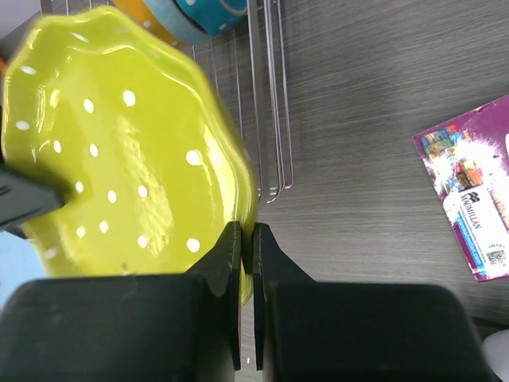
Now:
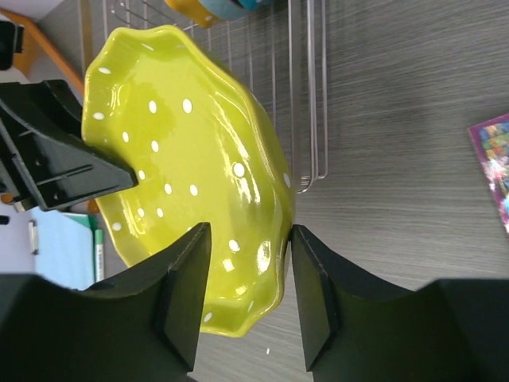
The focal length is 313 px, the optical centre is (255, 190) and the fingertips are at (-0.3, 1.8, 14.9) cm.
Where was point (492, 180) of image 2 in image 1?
[435, 180]
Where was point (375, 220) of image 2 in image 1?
[340, 224]
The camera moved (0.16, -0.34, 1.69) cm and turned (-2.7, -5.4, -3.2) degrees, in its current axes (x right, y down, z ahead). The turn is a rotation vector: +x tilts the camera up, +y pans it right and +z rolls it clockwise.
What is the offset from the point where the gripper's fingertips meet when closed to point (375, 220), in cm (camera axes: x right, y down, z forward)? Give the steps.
Match in image 1: (340, 224)
Lens distortion: small
Corrected for the turn = (340, 224) rotated by (2.7, 5.4, 3.2) degrees = (370, 216)
Disparity in x = 370 − 375 = -5 px, too small to triangulate
Depth ≈ 30.0 cm
Right of the camera = (x − centre x) × depth ÷ focal length = (375 − 255) × 30.0 ÷ 313 = 11.5 cm
Down from the camera = (y − centre y) × depth ÷ focal length = (220 − 190) × 30.0 ÷ 313 = 2.9 cm
Offset = (right, down, depth) − fingertips = (11.5, 2.9, 30.0) − (-0.3, 1.8, 14.9) = (11.8, 1.1, 15.1) cm
Between the fingers? no
